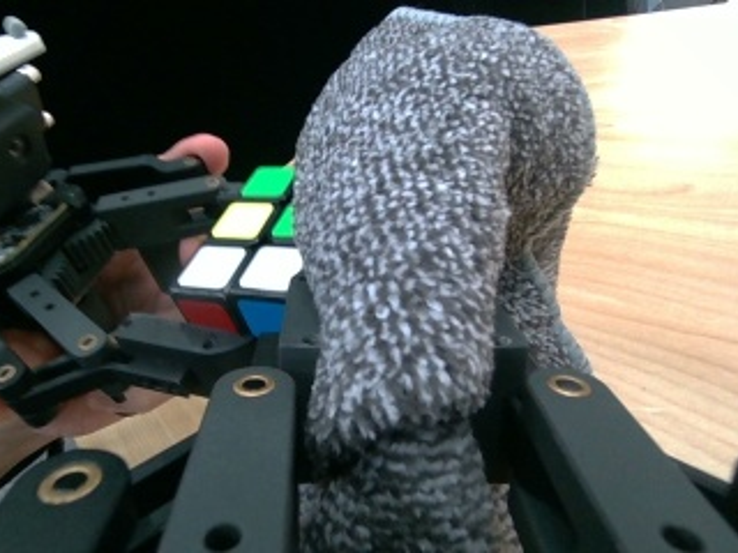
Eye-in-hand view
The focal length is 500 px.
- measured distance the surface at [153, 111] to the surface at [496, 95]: 82 cm
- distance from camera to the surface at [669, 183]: 30 cm
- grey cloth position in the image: [430, 243]
